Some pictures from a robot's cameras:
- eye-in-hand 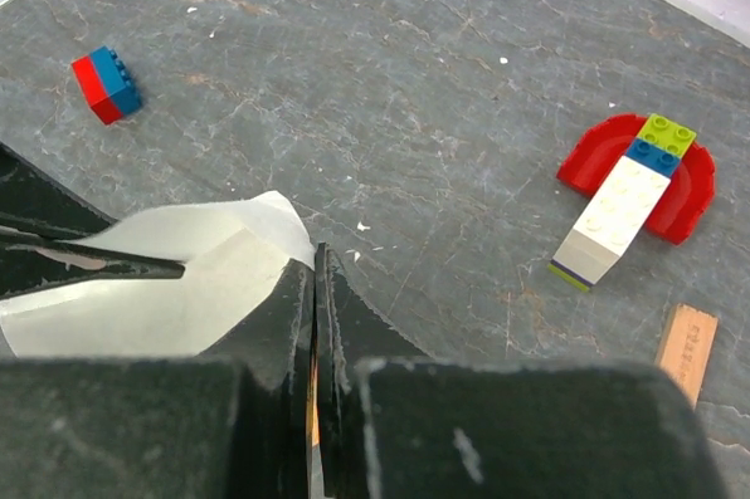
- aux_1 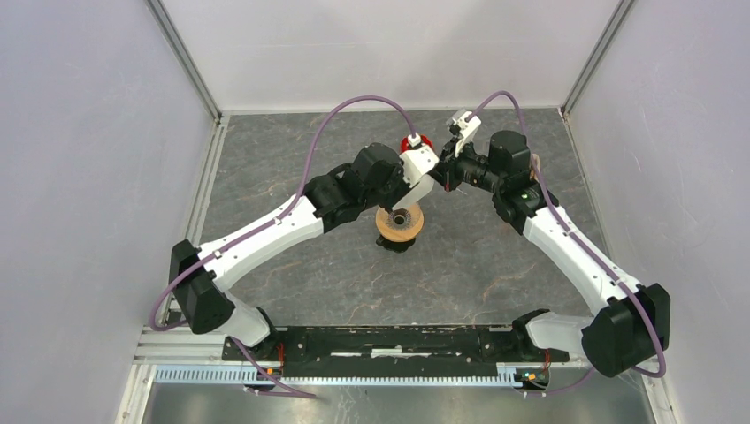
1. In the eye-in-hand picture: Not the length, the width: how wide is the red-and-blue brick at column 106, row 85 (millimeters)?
About 47 mm.
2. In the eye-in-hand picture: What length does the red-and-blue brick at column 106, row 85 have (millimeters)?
About 70 mm.
